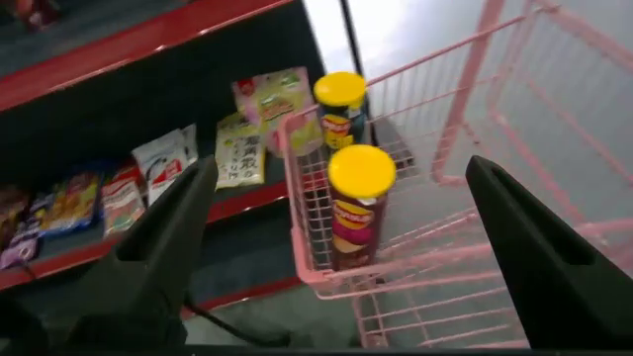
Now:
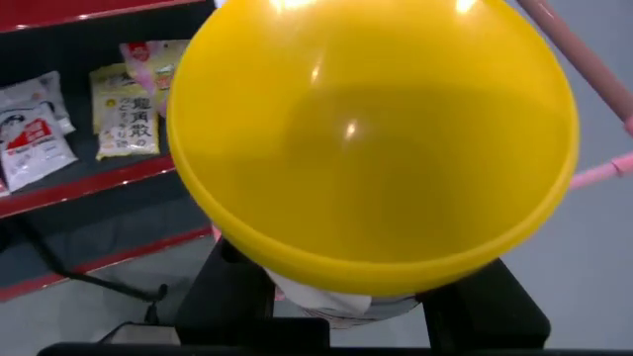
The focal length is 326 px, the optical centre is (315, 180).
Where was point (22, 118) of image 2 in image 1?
[165, 159]
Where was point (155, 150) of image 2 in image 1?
[260, 180]
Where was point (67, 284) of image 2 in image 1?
[195, 320]
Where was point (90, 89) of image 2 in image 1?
[216, 134]
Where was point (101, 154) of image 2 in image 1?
[217, 186]
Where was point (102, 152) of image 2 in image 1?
[218, 184]
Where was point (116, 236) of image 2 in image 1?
[234, 276]
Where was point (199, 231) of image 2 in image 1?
hidden
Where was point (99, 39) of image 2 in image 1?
[223, 91]
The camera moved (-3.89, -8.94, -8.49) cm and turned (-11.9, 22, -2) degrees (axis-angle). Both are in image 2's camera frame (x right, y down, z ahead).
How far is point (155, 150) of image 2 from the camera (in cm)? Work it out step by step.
In image 1: (260, 180)
Lens distortion: small
With the camera's turn undone = (260, 180) rotated by (11.9, -22, 2) degrees = (112, 100)
Shift in y = 100 - 150 = -50 px
Pixels from centre = 100 - 180 = -80 px
Depth = (focal length · move down - pixels from centre · move ahead) / shift = (326 · (-8.94) - (-80) · (-8.49)) / (-50) = (-2914.44 - 679.2) / (-50) = -3593.64 / (-50) = 71.9 cm
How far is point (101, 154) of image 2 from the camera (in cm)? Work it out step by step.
In image 1: (217, 186)
Lens distortion: small
With the camera's turn undone = (217, 186) rotated by (11.9, -22, 2) degrees = (50, 103)
Shift in x = 50 - 101 = -51 px
Pixels from centre = 50 - 315 = -265 px
Depth = (focal length · move right - pixels from centre · move ahead) / shift = (326 · (-3.89) - (-265) · (-8.49)) / (-51) = (-1268.14 - 2249.85) / (-51) = -3517.99 / (-51) = 69.0 cm
